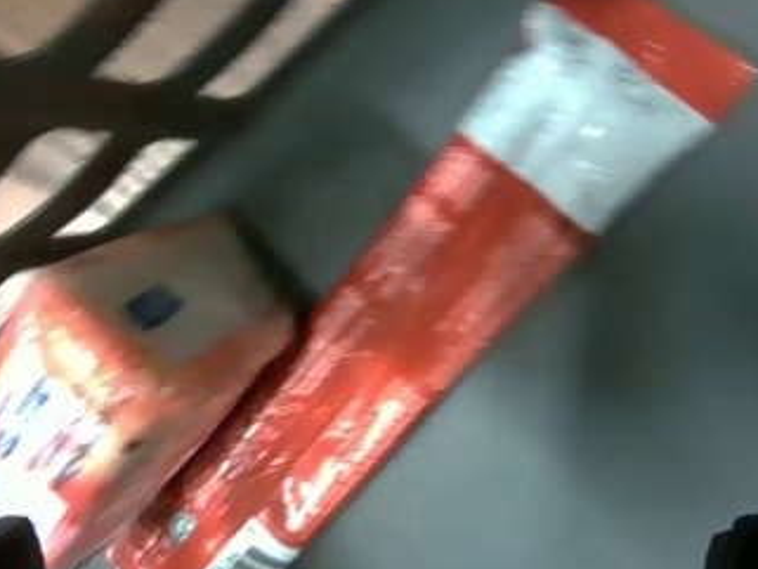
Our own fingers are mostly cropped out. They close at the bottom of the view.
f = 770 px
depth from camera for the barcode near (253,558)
6.1 inches
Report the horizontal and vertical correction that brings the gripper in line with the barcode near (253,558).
1.0 inches left, then 1.8 inches down
